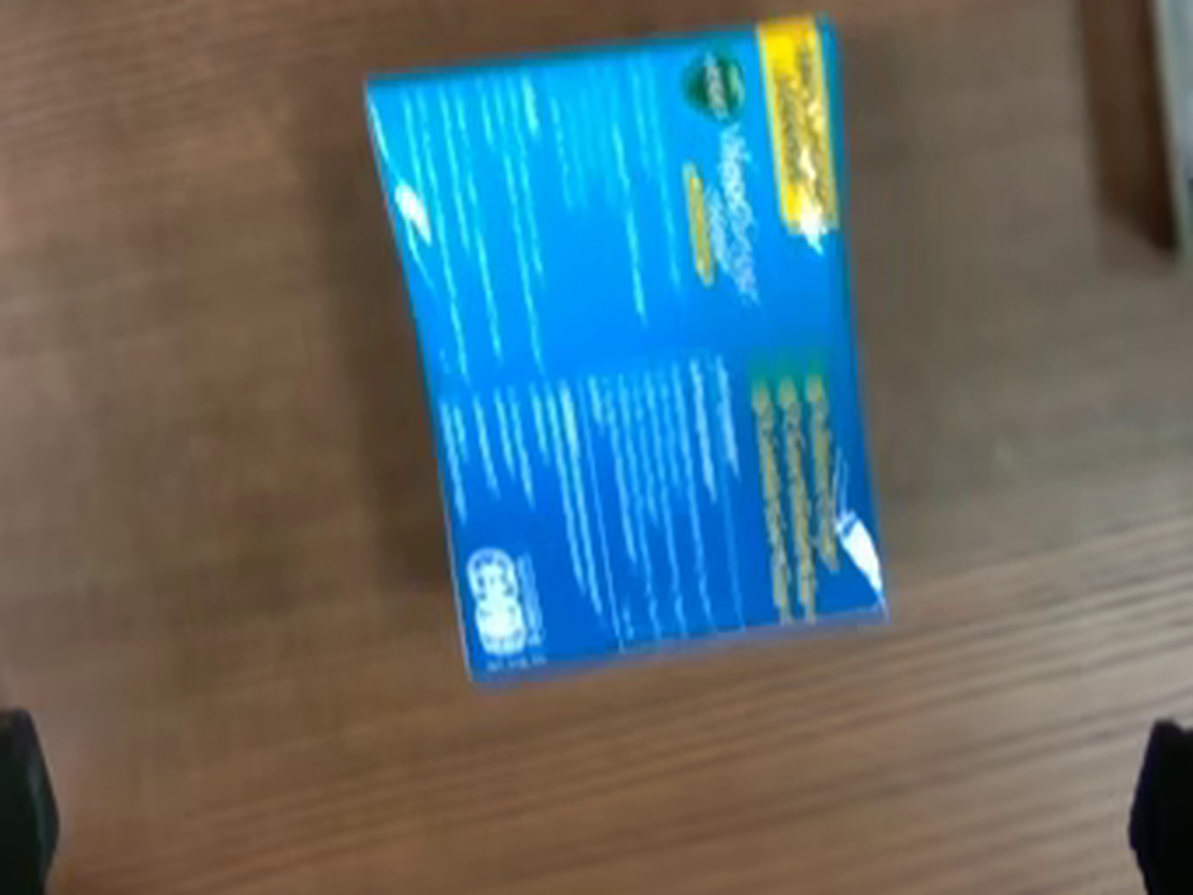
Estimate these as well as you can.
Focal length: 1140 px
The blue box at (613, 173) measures 0.075 m across.
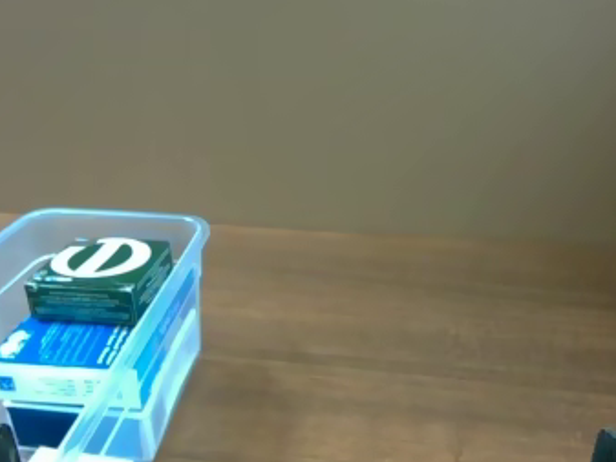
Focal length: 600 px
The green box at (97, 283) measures 0.072 m across.
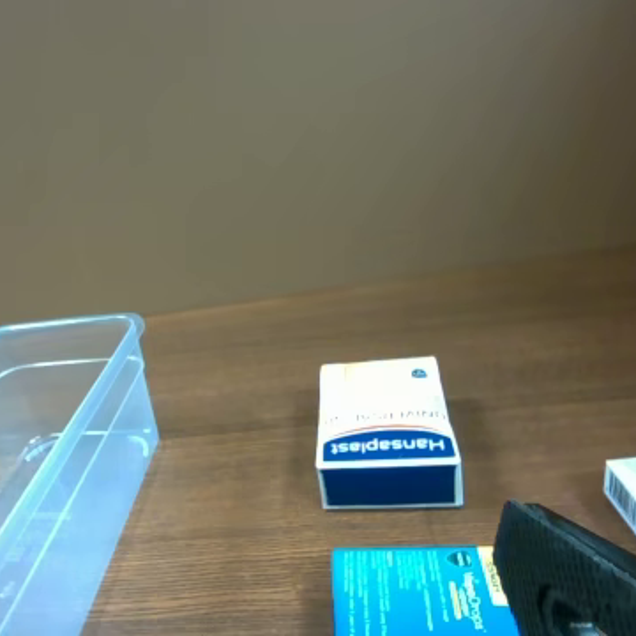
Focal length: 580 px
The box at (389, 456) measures 0.078 m across.
